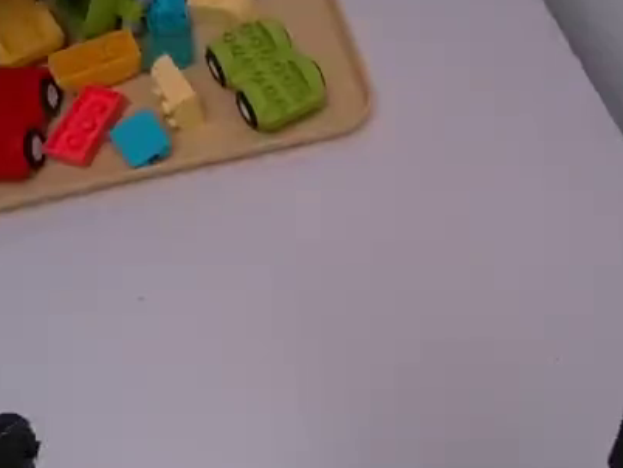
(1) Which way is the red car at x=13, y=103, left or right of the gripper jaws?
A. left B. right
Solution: A
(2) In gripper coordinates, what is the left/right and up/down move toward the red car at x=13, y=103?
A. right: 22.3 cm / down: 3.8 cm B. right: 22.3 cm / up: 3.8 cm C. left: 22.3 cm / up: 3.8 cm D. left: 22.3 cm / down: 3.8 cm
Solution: D
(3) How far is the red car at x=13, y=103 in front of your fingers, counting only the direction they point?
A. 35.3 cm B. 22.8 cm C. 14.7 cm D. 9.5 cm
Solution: A
